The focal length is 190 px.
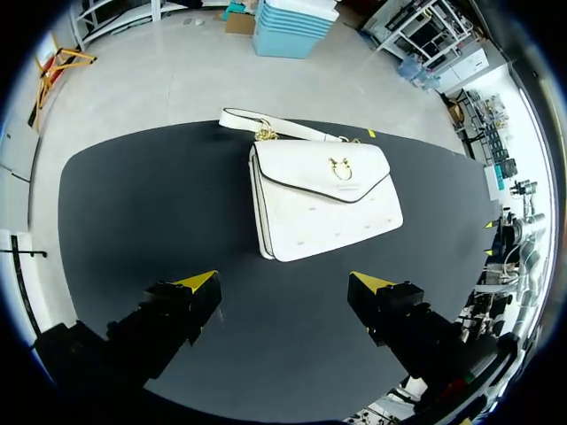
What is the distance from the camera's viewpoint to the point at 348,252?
0.902ft

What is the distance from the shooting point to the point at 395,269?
1.001 ft

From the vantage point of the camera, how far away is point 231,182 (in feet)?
0.772

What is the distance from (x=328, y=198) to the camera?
0.650ft

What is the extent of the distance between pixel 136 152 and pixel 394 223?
1.235 feet

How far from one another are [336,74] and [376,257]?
6.072 ft

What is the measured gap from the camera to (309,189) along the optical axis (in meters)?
0.192

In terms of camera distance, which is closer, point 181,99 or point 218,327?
point 218,327

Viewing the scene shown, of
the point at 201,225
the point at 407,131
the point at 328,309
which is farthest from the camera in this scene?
the point at 407,131

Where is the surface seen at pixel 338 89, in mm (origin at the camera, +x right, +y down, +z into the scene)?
(501, -1093, 1385)

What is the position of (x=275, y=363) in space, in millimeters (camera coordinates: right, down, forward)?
(-12, 230, 214)

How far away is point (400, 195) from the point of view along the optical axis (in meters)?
0.336

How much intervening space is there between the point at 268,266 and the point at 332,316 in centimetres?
13.4

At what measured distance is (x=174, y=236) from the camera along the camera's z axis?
0.666 ft

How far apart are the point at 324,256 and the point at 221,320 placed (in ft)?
0.557

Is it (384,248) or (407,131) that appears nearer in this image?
(384,248)

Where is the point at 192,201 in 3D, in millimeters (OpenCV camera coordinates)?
(-114, -12, 216)

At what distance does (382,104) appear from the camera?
158.4 centimetres

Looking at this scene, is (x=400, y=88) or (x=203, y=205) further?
(x=400, y=88)

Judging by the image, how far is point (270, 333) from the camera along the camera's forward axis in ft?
0.724

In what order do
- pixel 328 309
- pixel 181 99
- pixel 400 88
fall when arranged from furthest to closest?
pixel 400 88
pixel 181 99
pixel 328 309

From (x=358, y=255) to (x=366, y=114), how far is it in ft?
5.354

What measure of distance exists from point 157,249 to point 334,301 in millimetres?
261
